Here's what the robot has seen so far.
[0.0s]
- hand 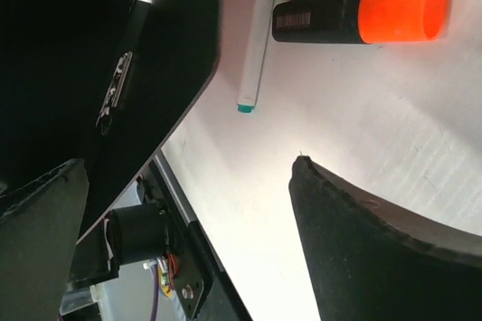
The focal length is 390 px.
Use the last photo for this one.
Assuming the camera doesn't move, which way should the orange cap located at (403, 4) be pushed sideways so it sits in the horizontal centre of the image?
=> left
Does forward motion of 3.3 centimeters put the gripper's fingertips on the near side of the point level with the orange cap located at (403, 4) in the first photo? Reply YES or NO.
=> YES
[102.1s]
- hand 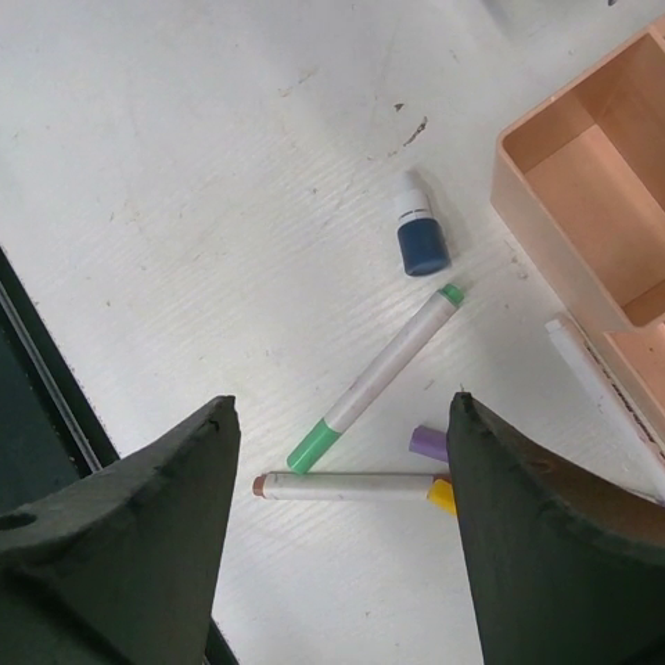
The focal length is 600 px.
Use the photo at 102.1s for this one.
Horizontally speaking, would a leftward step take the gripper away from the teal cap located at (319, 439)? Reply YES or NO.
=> NO
